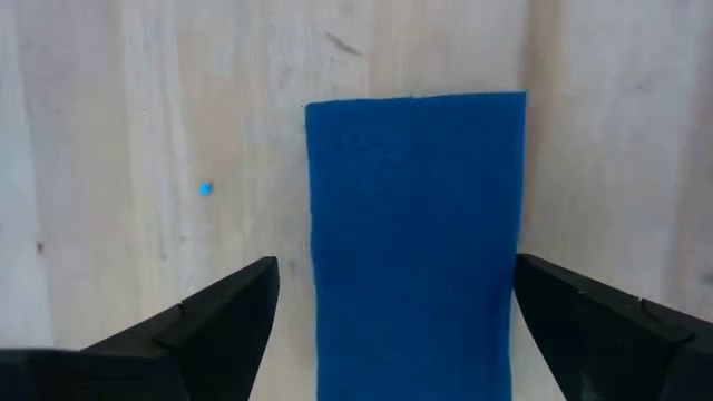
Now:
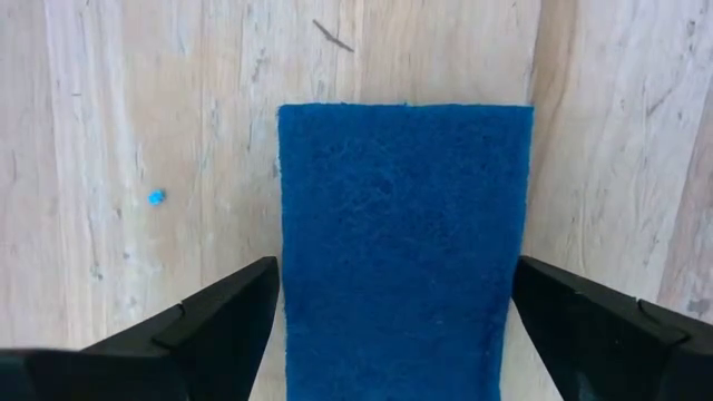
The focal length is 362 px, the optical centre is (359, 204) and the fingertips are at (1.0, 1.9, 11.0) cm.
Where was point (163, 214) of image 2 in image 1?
[211, 202]
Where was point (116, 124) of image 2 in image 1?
[174, 131]
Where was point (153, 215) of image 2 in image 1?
[203, 204]
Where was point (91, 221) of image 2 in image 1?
[157, 210]
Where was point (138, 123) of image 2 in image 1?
[190, 129]
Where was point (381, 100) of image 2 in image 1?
[389, 94]
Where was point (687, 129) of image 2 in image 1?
[681, 103]
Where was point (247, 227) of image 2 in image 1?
[281, 212]
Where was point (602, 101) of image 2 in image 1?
[593, 80]
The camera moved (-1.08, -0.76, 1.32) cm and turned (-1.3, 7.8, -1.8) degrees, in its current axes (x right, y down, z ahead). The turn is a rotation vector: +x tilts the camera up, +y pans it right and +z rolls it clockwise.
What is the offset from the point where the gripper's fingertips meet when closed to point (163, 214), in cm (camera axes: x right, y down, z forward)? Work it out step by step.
Same point in image 1: (211, 202)
Lens distortion: small
Without the rotation = (211, 202) rotated by (1.3, -7.8, 1.8) degrees = (150, 188)
Shift in y = 188 - 214 = -26 px
Pixels from centre = 188 - 204 = -16 px
Depth = (focal length * move down - pixels from centre * move ahead) / shift = (362 * (-0.76) - (-16) * 1.32) / (-26) = (-275.12 - (-21.12)) / (-26) = -254 / (-26) = 9.8 cm
Right of the camera = (x - centre x) * depth / focal length = (163 - 359) * 9.8 / 362 = -5.3 cm
Down from the camera = (y - centre y) * depth / focal length = (214 - 204) * 9.8 / 362 = 0.3 cm
Offset = (right, down, depth) - fingertips = (-5.3, 0.3, 9.8) - (1.0, 1.9, 11.0) = (-6.3, -1.6, -1.2) cm
Is that point where the fingertips would close? no
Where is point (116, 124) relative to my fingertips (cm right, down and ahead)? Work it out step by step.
Same point in image 1: (174, 131)
Lens distortion: small
Without the rotation = (174, 131) rotated by (1.3, -7.8, 1.8) degrees = (108, 109)
Shift in y = 109 - 124 = -15 px
Pixels from centre = 109 - 204 = -95 px
Depth = (focal length * move down - pixels from centre * move ahead) / shift = (362 * (-0.76) - (-95) * 1.32) / (-15) = (-275.12 - (-125.4)) / (-15) = -149.72 / (-15) = 10.0 cm
Right of the camera = (x - centre x) * depth / focal length = (116 - 359) * 10.0 / 362 = -6.7 cm
Down from the camera = (y - centre y) * depth / focal length = (124 - 204) * 10.0 / 362 = -2.2 cm
Offset = (right, down, depth) - fingertips = (-6.7, -2.2, 10.0) - (1.0, 1.9, 11.0) = (-7.7, -4.1, -1.0) cm
Is that point where the fingertips would close? no
